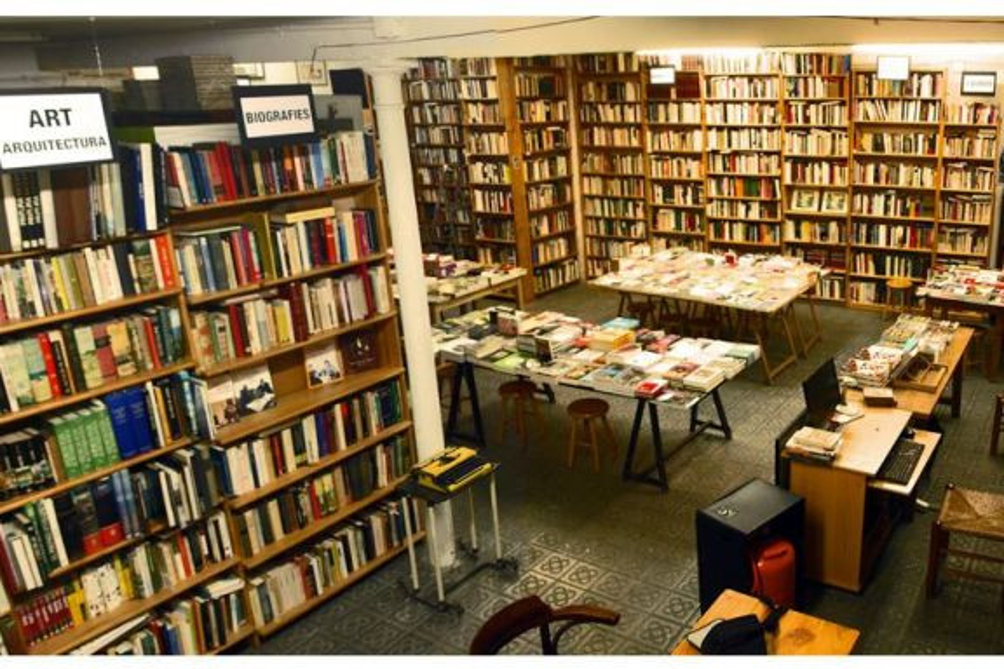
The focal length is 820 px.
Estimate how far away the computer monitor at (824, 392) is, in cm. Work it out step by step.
Endpoints: (816, 368), (827, 422)
Real size ≈ 31.1 cm
Apparent size = √((827 − 816)² + (422 − 368)²) = 55 px
Distance = focal length × real size / apparent size = 820 × 31.1 / 55 = 463.7 cm
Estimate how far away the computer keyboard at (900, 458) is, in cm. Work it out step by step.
Endpoints: (911, 439), (889, 482)
Real size ≈ 26.1 cm
Apparent size = √((911 − 889)² + (482 − 439)²) = 48 px
Distance = focal length × real size / apparent size = 820 × 26.1 / 48 = 445.9 cm
